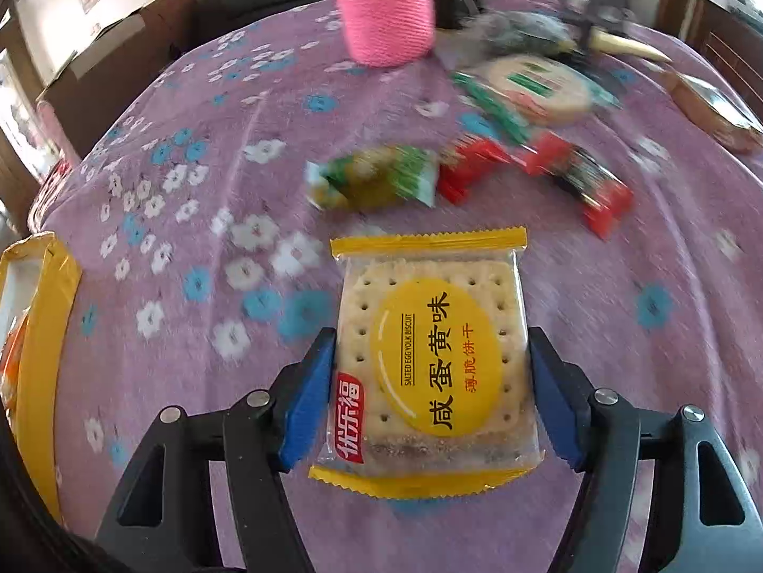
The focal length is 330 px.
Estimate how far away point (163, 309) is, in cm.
14.1
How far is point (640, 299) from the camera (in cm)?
13.2
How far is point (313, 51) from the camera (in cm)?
29.9
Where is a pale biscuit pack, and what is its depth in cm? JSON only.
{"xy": [431, 392], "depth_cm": 9.2}
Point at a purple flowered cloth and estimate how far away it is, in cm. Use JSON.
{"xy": [165, 200], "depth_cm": 18.7}
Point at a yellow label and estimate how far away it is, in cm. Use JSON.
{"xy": [434, 342], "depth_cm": 10.0}
